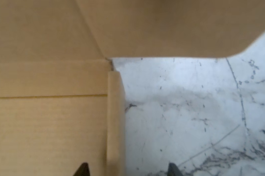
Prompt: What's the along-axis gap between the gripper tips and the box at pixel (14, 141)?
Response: 2.8 cm

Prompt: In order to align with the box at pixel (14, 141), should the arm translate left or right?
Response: left

